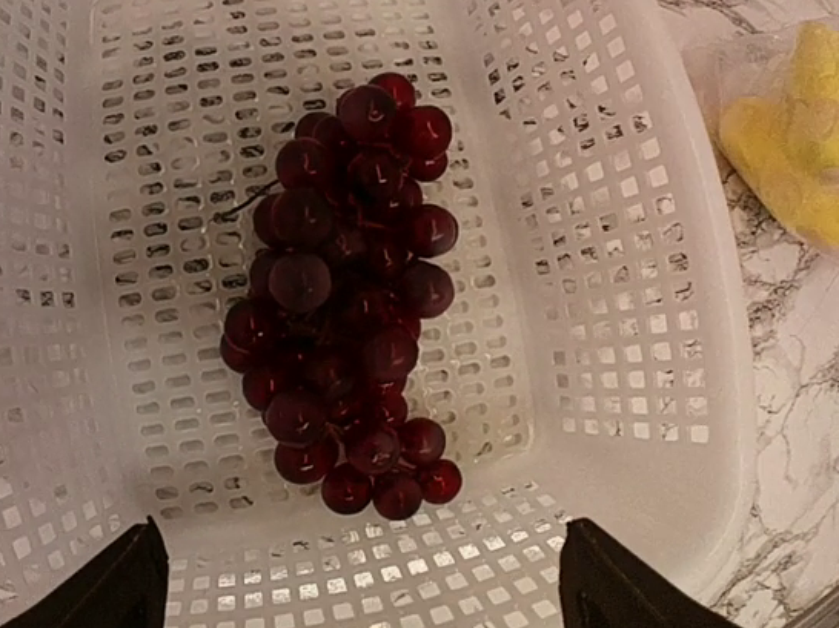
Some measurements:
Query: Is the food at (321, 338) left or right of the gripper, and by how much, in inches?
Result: left: 0.5
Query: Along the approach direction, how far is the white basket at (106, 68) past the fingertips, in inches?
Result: 7.2
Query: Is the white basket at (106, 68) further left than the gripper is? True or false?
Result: True.
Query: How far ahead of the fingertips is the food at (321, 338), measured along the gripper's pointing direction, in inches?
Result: 3.7
